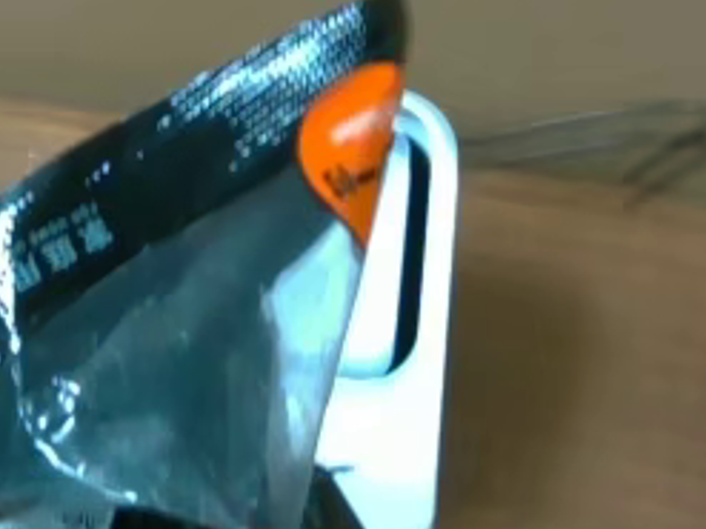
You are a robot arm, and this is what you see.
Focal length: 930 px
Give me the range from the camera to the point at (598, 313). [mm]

349

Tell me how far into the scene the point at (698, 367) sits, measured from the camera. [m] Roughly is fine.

0.33

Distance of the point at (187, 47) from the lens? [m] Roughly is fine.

0.40

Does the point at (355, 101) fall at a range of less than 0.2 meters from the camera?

yep

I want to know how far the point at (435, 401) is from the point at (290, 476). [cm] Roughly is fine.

19

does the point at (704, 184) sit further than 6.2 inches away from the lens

yep

